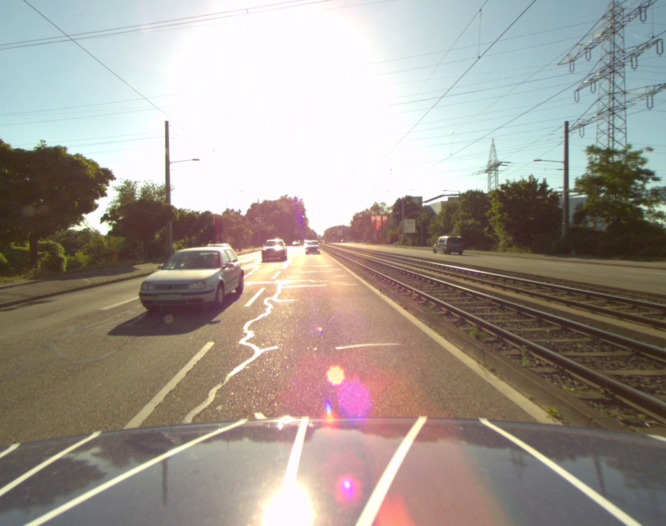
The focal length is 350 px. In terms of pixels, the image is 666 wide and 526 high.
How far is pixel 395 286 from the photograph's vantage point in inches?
495

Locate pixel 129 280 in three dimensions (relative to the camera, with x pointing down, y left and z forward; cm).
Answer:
(75, 912, 1479)

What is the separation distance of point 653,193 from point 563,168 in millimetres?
6070

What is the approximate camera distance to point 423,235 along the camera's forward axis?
2799 inches

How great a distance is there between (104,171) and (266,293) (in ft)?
34.6

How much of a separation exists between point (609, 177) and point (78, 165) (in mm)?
35107

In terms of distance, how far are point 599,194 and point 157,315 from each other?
32962 millimetres

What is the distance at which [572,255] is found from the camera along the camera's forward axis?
98.6ft

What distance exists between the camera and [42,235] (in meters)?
14.2

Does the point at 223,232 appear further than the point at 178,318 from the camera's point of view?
Yes

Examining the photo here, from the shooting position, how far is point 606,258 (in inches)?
1030

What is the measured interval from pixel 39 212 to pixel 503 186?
38.8 meters

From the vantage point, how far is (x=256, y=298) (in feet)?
32.8

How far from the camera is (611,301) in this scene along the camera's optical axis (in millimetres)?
9475

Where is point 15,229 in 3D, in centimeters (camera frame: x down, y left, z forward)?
(-132, 1259, 1264)

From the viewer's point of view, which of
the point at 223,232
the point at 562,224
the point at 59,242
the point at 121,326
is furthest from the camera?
the point at 223,232

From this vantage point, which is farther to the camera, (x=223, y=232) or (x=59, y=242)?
(x=223, y=232)

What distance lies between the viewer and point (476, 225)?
1974 inches

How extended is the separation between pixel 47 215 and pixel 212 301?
11.5 metres

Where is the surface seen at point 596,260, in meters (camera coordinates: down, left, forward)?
(-0.28, -17.97, 25.60)

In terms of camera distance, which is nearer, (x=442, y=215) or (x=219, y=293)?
(x=219, y=293)

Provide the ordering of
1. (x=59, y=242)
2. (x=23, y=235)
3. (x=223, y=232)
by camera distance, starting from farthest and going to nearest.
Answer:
(x=223, y=232) > (x=59, y=242) > (x=23, y=235)

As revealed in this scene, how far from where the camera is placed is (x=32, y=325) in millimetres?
7105
